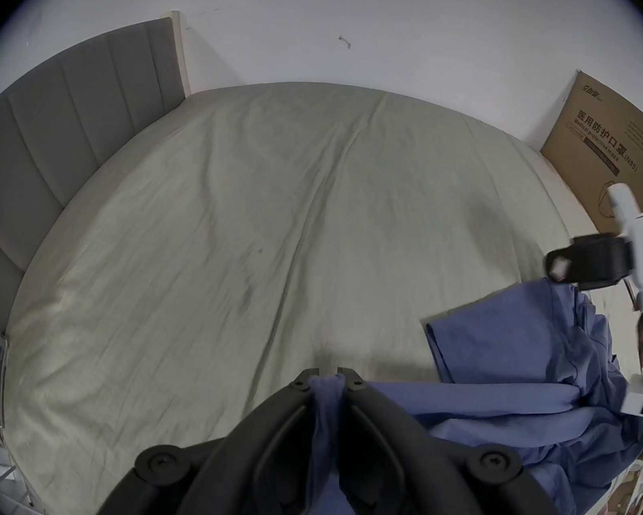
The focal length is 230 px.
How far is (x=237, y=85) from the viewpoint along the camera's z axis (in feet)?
2.190

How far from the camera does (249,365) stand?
0.153 meters

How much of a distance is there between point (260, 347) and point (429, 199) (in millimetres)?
269

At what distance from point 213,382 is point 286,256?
126 mm

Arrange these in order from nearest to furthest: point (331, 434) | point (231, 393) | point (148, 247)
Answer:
point (331, 434) → point (231, 393) → point (148, 247)

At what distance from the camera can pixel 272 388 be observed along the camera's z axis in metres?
0.144

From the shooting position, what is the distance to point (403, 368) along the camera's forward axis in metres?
0.157

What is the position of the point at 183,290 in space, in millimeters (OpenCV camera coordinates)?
(-128, 28, 187)

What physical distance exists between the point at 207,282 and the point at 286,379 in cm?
11.2

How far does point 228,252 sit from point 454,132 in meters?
0.596

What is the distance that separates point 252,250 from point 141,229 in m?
0.164

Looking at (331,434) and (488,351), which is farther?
(488,351)

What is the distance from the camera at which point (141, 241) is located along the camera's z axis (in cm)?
21.9

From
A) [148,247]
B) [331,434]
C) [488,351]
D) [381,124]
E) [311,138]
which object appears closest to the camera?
[331,434]

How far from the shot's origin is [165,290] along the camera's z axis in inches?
7.31

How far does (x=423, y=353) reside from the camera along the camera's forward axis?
164 millimetres

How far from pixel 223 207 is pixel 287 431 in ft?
0.804

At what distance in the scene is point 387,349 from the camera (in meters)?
0.166

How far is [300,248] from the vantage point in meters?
0.219

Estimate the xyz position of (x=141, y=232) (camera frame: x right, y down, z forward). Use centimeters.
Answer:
(-22.3, -3.6, 22.9)

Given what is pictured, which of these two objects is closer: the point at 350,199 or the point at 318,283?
the point at 318,283

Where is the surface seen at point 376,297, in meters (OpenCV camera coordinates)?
(0.048, 0.034, 0.193)

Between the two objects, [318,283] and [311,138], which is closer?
[318,283]
